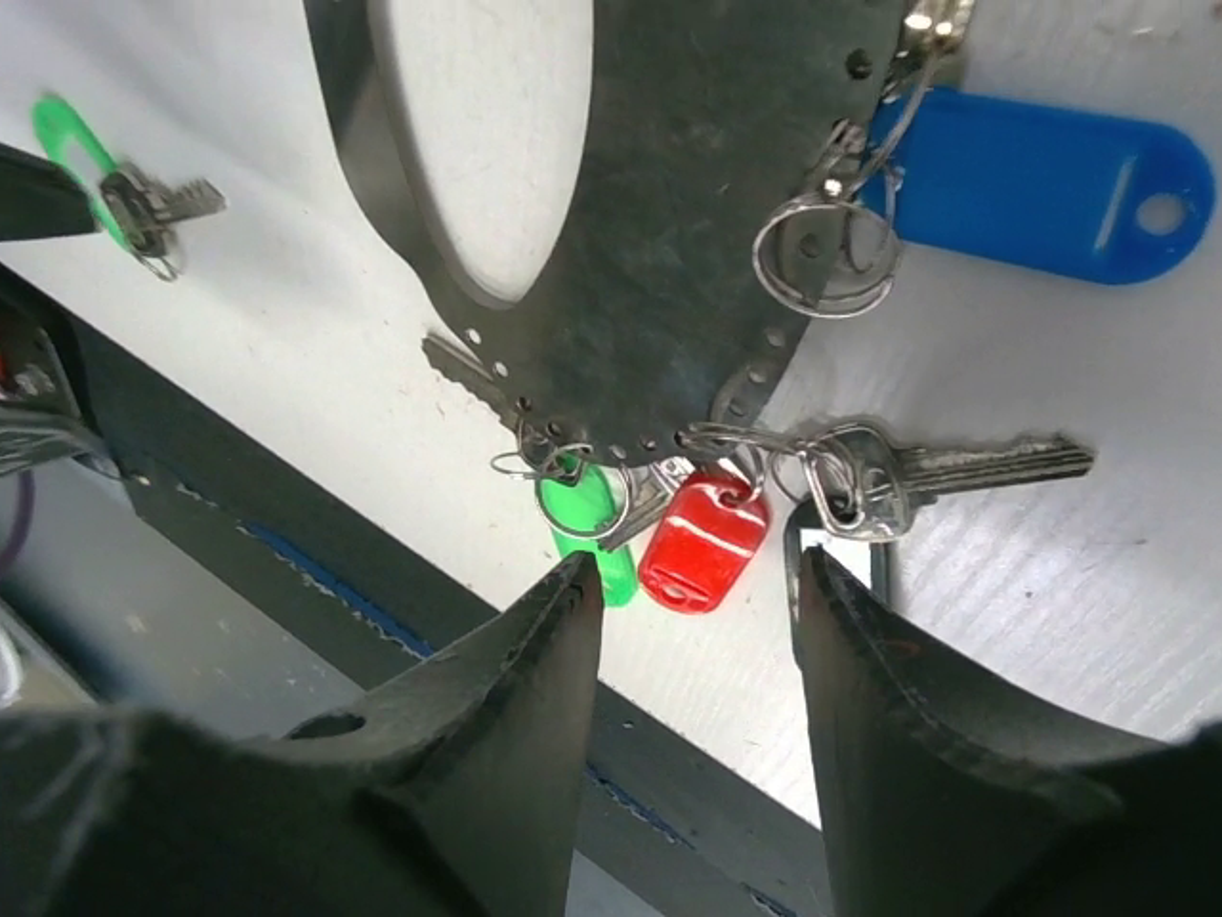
Q: Splitting the image down the middle, would the right piece hold less or more of the blue tag located at (x=1066, y=191) than the left piece?
1: less 2: more
A: 2
Q: Picture a shutter sliding up over the image from the bottom. Which gets covered first: the silver key located at (x=909, y=476) or the blue tag located at (x=1066, y=191)?
1: the blue tag 2: the silver key
A: 2
